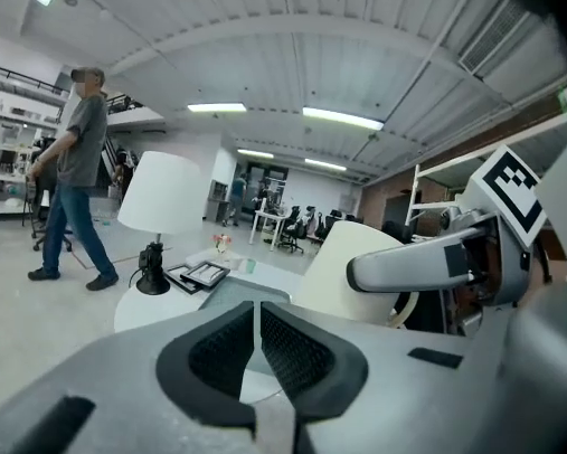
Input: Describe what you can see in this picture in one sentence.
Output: A gripper reaches toward a white table with a white-shaded lamp and picture frames on it, while a person in a cap walks past on the left in a large room with desks and office chairs.
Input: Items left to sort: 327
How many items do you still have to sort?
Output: I still have 327 items to sort.
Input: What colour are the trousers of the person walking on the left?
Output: The person's trousers are blue.
Input: Under 0.2 metres from the camera, the white lamp at (161, 194)?
Output: No
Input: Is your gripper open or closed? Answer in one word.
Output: Closed
